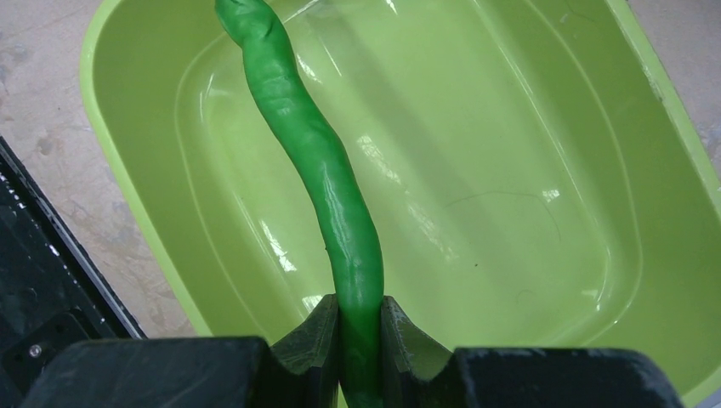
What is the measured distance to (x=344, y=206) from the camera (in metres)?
0.128

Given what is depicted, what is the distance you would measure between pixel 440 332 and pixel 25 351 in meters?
0.316

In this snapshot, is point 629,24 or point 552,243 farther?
point 552,243

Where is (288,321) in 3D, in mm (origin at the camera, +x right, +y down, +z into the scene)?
(-57, 83, 270)

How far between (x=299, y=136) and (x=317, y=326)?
6.7cm

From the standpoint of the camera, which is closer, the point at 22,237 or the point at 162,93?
the point at 162,93

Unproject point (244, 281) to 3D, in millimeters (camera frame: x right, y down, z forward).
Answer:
(-84, 50, 253)

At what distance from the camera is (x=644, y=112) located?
0.674 feet

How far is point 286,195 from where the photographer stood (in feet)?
0.908

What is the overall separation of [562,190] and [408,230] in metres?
0.116

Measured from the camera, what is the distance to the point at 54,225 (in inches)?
11.36

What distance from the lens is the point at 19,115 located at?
0.942 feet

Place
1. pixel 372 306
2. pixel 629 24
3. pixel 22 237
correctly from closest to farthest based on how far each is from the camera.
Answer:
1. pixel 372 306
2. pixel 629 24
3. pixel 22 237

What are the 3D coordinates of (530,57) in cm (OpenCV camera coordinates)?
(11.4, -10.6, 25.6)

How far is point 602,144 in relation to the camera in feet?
0.795

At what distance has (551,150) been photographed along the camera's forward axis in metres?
0.267

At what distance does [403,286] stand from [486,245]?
0.069m

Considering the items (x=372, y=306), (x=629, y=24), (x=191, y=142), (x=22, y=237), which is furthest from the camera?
(x=22, y=237)

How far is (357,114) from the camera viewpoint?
0.897 feet

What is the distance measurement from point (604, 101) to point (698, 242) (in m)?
0.098

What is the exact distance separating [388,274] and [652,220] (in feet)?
0.580

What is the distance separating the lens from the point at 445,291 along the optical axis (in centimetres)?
27.3
